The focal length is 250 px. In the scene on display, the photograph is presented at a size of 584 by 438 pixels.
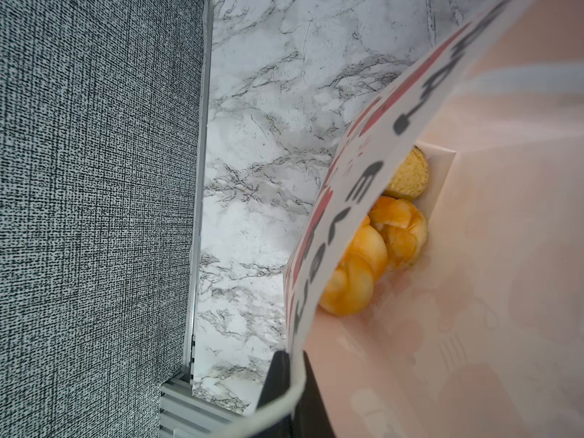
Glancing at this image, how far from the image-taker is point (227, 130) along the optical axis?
1.299 ft

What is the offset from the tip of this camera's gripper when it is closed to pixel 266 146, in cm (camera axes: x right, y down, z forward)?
(-3.6, -15.5, 28.0)

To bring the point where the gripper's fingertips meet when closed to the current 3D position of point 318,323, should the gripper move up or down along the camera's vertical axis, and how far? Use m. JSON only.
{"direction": "down", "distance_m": 0.027}

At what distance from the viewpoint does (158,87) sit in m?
0.396

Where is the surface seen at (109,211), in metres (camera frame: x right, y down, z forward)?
(-0.258, -0.010, 0.338)

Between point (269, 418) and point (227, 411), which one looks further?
point (227, 411)

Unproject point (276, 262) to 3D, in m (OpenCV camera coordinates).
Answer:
(-0.023, 0.062, 0.365)

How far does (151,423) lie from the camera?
41.8cm

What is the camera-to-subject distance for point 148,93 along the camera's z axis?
38.0 cm

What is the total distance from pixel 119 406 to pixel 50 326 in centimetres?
17.3

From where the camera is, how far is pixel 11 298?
24.9 centimetres

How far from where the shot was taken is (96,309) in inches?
12.89

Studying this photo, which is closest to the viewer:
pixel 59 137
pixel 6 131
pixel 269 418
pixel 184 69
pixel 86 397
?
pixel 269 418

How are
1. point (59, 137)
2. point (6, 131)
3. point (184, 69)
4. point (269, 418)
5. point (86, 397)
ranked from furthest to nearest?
point (184, 69)
point (86, 397)
point (59, 137)
point (6, 131)
point (269, 418)

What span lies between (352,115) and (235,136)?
18.0cm

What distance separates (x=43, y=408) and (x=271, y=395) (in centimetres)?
39.3

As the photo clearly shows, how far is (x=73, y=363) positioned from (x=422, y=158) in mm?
473

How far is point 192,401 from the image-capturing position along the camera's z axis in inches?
15.99

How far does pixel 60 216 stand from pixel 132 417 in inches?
12.64

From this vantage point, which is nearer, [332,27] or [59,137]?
[59,137]

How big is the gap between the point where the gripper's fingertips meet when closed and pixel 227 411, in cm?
39.1

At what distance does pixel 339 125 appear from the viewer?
34.1 cm

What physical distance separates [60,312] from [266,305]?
26.0 centimetres

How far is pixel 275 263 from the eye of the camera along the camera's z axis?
366mm

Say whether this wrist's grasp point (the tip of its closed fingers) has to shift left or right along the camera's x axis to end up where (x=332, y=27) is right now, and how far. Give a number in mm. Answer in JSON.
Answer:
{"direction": "right", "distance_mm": 59}

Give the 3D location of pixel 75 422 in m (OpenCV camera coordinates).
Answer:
(-0.288, 0.251, 0.309)

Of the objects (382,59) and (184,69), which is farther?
(184,69)
